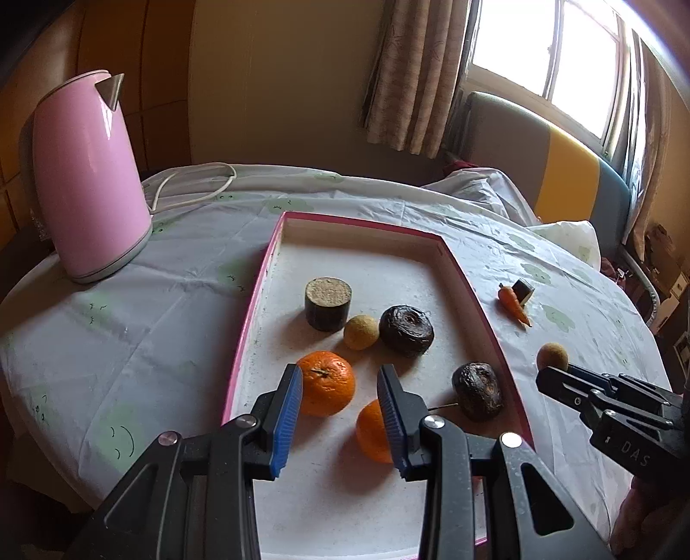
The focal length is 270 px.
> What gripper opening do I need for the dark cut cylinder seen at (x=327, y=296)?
32 millimeters.
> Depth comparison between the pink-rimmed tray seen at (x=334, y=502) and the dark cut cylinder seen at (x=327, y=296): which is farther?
The dark cut cylinder.
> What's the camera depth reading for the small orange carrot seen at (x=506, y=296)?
262 millimeters.
